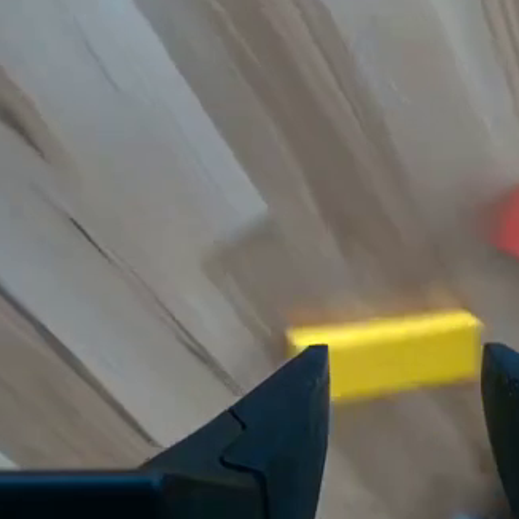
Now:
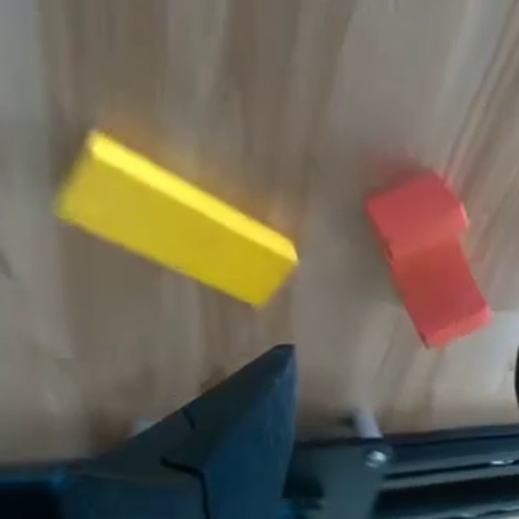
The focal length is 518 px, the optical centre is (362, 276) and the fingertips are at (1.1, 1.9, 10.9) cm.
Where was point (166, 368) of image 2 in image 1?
[445, 468]
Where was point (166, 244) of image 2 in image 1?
[394, 375]
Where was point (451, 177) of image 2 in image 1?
out of view
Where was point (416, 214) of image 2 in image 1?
out of view
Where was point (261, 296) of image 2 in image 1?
[474, 366]
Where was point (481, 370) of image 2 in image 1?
out of view
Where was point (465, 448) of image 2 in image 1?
out of view
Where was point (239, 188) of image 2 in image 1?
[400, 299]
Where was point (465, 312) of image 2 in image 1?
out of view
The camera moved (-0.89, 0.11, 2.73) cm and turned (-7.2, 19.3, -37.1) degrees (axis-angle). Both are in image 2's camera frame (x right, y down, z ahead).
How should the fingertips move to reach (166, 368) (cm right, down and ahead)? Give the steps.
Match in image 1: (445, 468)
Lens distortion: small
With the camera's turn undone = (445, 468) rotated by (7.2, -19.3, 37.1) degrees = (167, 362)
Shift in y = 362 - 368 = -6 px, too small to triangulate
Depth by eye: about 21.8 cm
Right of the camera = (x - centre x) * depth / focal length = (166 - 362) * 21.8 / 518 = -8.2 cm
Down from the camera = (y - centre y) * depth / focal length = (368 - 276) * 21.8 / 518 = 3.9 cm
Offset = (right, down, depth) - fingertips = (-8.2, 3.9, 21.8) - (1.1, 1.9, 10.9) = (-9.3, 2.0, 10.9) cm
Is that point where the fingertips would close? no
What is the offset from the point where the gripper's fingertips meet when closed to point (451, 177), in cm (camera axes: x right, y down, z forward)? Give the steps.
Match in image 1: out of view, so can't triangulate
Depth by eye: about 20.1 cm
Right of the camera = (x - centre x) * depth / focal length = (451 - 362) * 20.1 / 518 = 3.5 cm
Down from the camera = (y - centre y) * depth / focal length = (177 - 276) * 20.1 / 518 = -3.8 cm
Offset = (right, down, depth) - fingertips = (3.5, -3.8, 20.1) - (1.1, 1.9, 10.9) = (2.4, -5.7, 9.2) cm
Is that point where the fingertips would close? no
